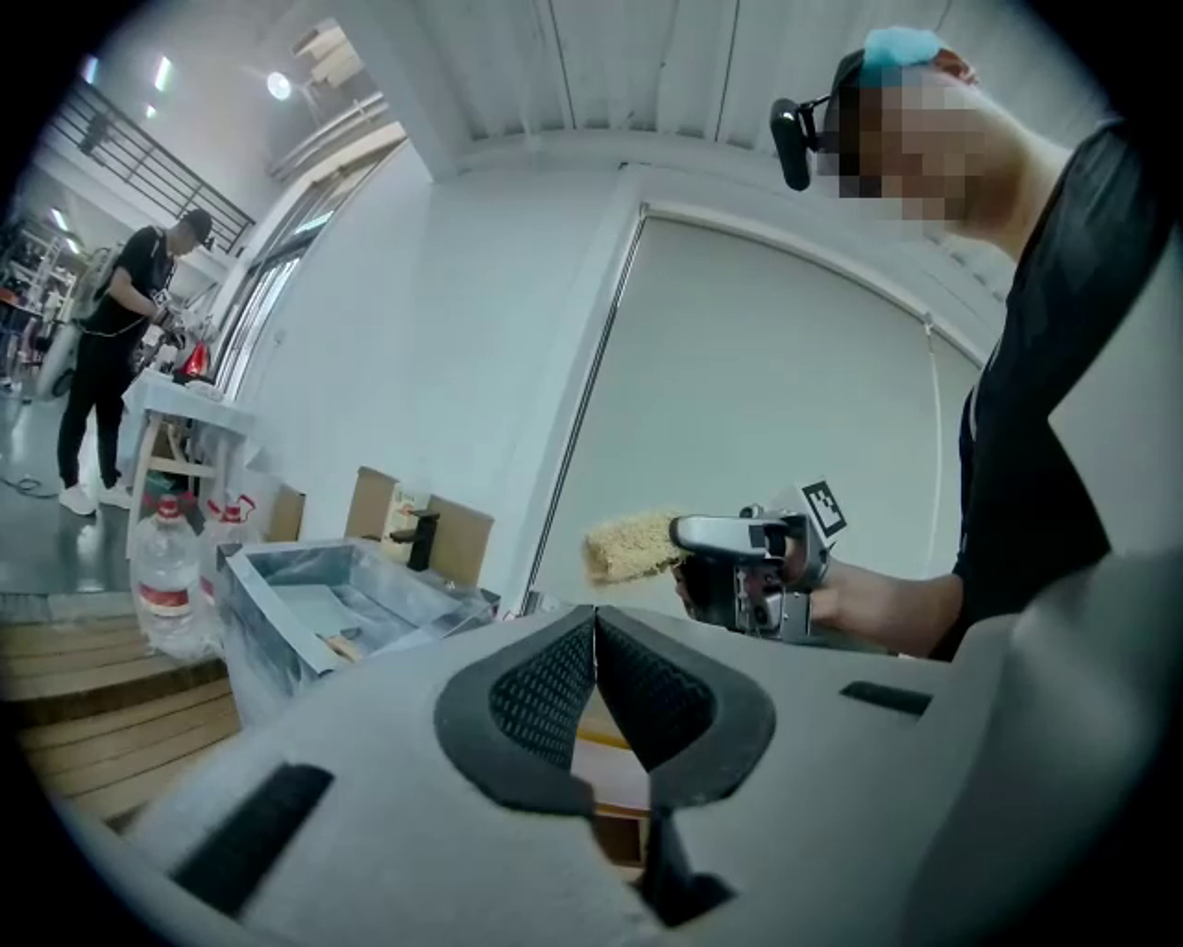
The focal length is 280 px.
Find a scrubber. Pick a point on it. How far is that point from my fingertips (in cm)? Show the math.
Where the fingertips would meet: at (611, 598), depth: about 11.0 cm
Scrubber: at (631, 544), depth: about 20.7 cm
Ahead = object depth - fingertip depth = 20.7 - 11.0 = 9.7 cm
Right of the fingertips: about 2.2 cm
Down from the fingertips: about 0.4 cm
Straight-line distance = sqrt(ahead^2 + right^2 + down^2) = sqrt(9.7^2 + 2.2^2 + 0.4^2) = 10.0 cm
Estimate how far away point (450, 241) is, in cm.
100.4
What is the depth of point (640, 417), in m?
1.029
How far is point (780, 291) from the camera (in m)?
1.029
